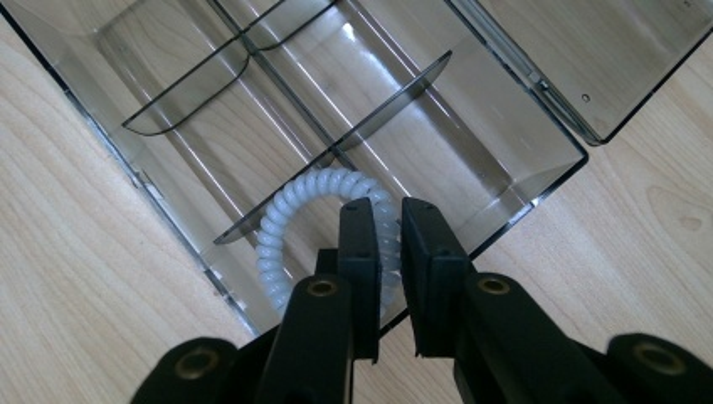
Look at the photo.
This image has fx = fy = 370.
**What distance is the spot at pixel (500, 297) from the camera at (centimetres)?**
It's about 7 centimetres away.

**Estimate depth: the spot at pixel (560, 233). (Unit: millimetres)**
Looks like 165 millimetres.

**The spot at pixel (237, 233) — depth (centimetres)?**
Somewhere near 15 centimetres.

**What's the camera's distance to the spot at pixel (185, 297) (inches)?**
Estimated at 6 inches.

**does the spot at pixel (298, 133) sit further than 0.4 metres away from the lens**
nope

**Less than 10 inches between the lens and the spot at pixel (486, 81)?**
yep

